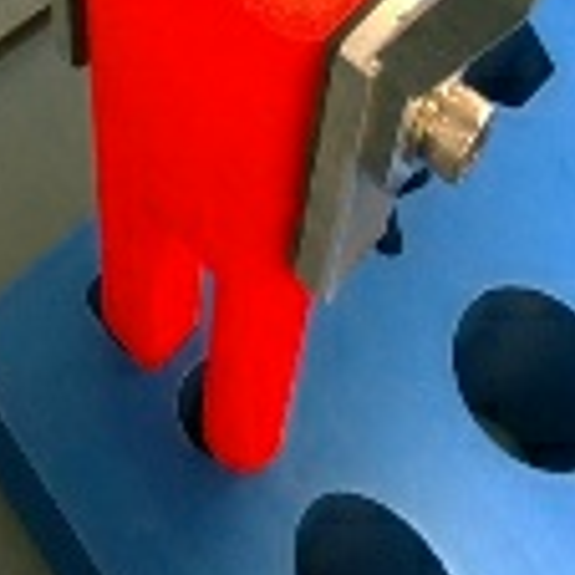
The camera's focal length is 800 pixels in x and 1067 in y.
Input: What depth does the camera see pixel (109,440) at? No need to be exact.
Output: Approx. 194 mm
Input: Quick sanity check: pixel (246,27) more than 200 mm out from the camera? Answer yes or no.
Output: No
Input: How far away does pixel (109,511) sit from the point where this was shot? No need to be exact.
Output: Approx. 186 mm
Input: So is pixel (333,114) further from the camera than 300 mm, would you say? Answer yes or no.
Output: No
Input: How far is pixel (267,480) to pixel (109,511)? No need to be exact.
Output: Approx. 39 mm
